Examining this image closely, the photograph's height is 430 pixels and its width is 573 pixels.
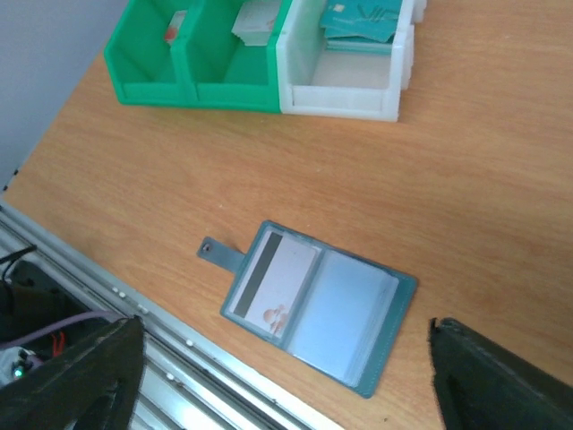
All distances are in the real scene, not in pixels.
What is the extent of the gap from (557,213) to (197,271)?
0.331 meters

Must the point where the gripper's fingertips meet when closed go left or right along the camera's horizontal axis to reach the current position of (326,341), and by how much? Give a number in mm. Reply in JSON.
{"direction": "right", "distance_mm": 35}

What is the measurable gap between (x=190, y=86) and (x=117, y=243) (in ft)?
0.673

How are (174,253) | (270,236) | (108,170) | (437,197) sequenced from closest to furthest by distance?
1. (437,197)
2. (270,236)
3. (174,253)
4. (108,170)

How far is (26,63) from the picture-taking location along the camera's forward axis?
0.558 metres

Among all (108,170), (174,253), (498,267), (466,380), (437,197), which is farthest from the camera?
(108,170)

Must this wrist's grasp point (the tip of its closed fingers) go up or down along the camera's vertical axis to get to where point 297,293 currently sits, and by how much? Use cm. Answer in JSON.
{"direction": "down", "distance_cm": 3.9}

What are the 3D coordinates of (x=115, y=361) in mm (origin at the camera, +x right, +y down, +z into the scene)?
(-42, 37, 86)

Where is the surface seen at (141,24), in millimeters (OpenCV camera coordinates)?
(-190, -251, 466)

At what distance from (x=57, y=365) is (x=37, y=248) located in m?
0.487

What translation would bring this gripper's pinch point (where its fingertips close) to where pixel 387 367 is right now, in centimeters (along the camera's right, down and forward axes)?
(8.3, 9.2, 18.8)

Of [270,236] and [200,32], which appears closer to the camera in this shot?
[270,236]

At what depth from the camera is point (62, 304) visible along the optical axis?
0.402 m

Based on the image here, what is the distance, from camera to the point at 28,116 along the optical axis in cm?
58.4

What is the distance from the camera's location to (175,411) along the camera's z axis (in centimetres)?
32.9

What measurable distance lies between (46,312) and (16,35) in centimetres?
44.0

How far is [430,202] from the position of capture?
318 millimetres

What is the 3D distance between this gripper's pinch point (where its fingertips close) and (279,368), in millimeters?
240

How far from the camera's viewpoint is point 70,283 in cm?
42.3

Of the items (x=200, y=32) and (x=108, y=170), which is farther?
(x=108, y=170)

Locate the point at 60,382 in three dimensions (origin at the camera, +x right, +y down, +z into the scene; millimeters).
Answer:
(-42, 32, 66)

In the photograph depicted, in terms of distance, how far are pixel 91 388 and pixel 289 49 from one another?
1.101 feet

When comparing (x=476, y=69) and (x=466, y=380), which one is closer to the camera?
(x=466, y=380)

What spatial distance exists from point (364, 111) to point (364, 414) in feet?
0.863

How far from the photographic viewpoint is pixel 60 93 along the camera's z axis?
2.004 feet

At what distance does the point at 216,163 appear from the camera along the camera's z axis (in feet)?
1.358

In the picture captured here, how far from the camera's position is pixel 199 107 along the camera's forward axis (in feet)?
1.372
